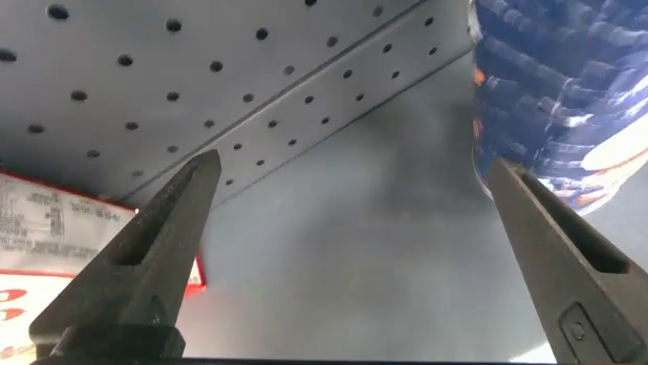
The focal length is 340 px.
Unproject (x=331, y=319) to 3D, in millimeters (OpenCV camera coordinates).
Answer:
(4, 69, 173)

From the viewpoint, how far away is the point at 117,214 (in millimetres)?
184

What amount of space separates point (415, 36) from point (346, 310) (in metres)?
0.145

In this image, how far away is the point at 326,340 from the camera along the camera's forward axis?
0.170 meters

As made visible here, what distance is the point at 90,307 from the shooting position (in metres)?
0.067

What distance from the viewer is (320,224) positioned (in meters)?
0.193

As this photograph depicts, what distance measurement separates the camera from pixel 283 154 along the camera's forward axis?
0.208 meters

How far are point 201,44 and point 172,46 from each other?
1.1cm

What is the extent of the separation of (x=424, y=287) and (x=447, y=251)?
0.069 feet

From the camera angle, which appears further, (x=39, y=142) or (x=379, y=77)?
(x=379, y=77)

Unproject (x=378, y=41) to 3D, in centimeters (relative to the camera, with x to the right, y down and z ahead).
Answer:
(2.7, -7.0, 16.9)

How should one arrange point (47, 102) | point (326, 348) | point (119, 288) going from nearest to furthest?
1. point (119, 288)
2. point (47, 102)
3. point (326, 348)

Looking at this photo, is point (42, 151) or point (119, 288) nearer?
point (119, 288)

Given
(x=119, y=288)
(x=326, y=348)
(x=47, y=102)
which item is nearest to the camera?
(x=119, y=288)

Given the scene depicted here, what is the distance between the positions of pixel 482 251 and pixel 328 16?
0.128m

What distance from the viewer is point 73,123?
13.8cm

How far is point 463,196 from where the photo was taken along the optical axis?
0.568 ft

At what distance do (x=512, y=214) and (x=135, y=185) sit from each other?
178 mm

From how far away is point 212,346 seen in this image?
19.0 cm

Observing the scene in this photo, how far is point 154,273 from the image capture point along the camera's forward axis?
78mm

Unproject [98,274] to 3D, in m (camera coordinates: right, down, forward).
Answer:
(-0.049, 0.020, 0.074)

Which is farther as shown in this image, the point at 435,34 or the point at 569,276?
the point at 435,34
